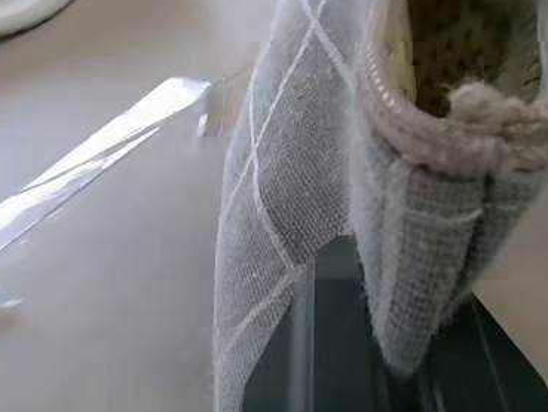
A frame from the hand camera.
Query: Please compute the straight-line distance between the spot at pixel column 256, row 176 and the spot at pixel column 410, row 319. (in inches)
Result: 2.4 inches.
Query: Camera distance of the spot at pixel column 480, row 380 in inches?
Result: 2.3 inches.
Query: Straight-line distance, the spot at pixel column 480, row 380 to the spot at pixel column 43, row 11 in inches?
Result: 16.9 inches.
Query: If you measured straight from the spot at pixel column 493, row 332 to the spot at pixel column 150, row 353 with a ruler, what would you get in inches?
Result: 5.5 inches.
Query: Find the distance between the spot at pixel column 493, row 332 and the camera. (in inches)
Result: 2.5 inches.
Query: So how far away from us is the spot at pixel column 43, row 11 in this picture in inches?
Result: 16.4 inches.
Query: Depth of the spot at pixel column 410, row 319 from the viewer in inches?
Result: 2.4 inches.
